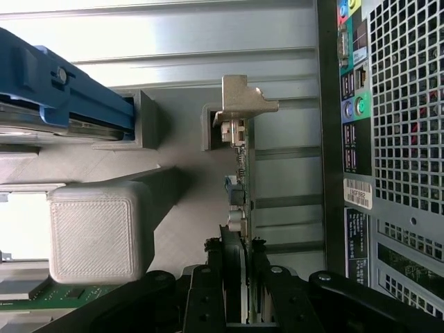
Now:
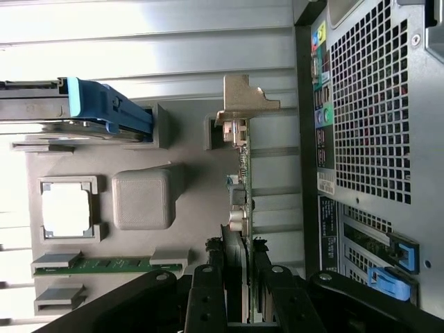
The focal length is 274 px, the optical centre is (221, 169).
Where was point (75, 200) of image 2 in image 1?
[37, 215]
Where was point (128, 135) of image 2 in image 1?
[101, 131]
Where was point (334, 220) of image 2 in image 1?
[365, 239]
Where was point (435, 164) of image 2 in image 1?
out of view
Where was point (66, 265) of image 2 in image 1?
[27, 297]
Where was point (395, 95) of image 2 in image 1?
out of view
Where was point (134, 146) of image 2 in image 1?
[111, 145]
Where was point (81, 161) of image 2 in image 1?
[49, 165]
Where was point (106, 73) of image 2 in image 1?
[80, 55]
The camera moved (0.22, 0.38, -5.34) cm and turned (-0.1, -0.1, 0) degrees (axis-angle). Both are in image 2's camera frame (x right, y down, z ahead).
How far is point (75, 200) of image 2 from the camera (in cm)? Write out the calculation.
Same point in image 1: (37, 215)
Lens distortion: small
Corrected for the turn = (37, 215) rotated by (0.1, 0.1, 0) degrees = (38, 214)
Parallax in x = 38 - 75 = -37 px
Pixels from centre = 38 - 221 = -183 px
Depth = (focal length * move right - pixels from centre * move ahead) / parallax = (274 * 0.22 - (-183) * (-5.34)) / (-37) = (60.28 - 977.22) / (-37) = -916.94 / (-37) = 24.8 cm
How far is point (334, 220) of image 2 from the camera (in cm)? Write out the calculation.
Same point in image 1: (365, 239)
Lens distortion: small
Corrected for the turn = (365, 239) rotated by (0.1, 0.1, 0) degrees = (366, 239)
Parallax in x = 366 - 334 = 32 px
Pixels from centre = 366 - 221 = 145 px
Depth = (focal length * move right - pixels from centre * move ahead) / parallax = (274 * 0.22 - 145 * (-5.34)) / 32 = (60.28 - (-774.3)) / 32 = 834.58 / 32 = 26.1 cm
